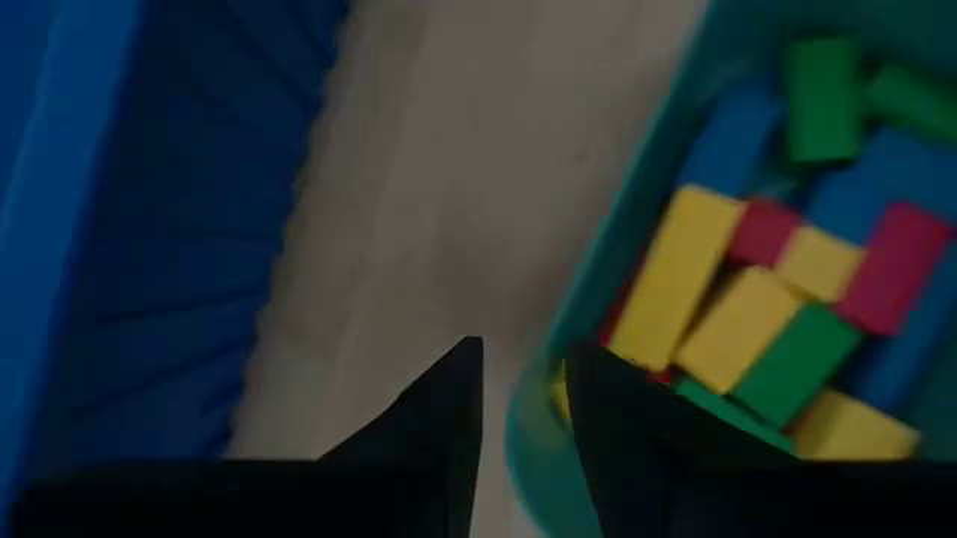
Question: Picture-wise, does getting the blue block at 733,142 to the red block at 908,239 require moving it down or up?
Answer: Down

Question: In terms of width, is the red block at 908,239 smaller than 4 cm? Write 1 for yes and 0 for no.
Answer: 1

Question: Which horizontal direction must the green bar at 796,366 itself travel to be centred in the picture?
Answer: Left

